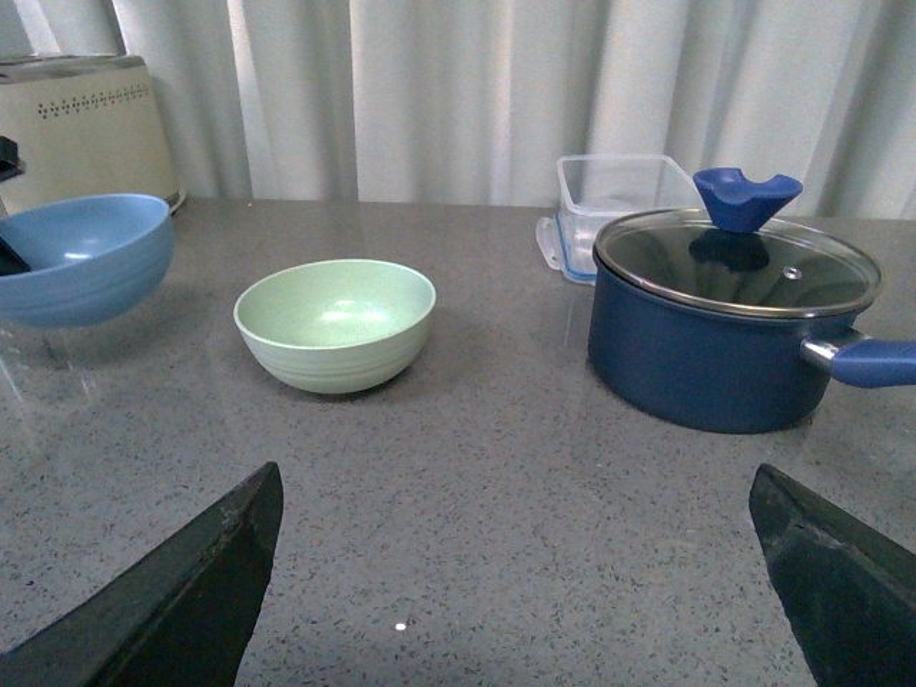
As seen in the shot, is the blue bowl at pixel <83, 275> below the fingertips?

no

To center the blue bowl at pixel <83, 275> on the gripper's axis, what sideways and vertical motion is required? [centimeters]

25.0 left; 7.1 down

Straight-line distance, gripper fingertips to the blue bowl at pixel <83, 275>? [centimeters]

37.0

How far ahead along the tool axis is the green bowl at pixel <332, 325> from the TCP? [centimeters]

32.0

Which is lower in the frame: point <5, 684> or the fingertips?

point <5, 684>

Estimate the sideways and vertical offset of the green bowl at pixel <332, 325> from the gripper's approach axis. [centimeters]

10.7 left; 13.7 down

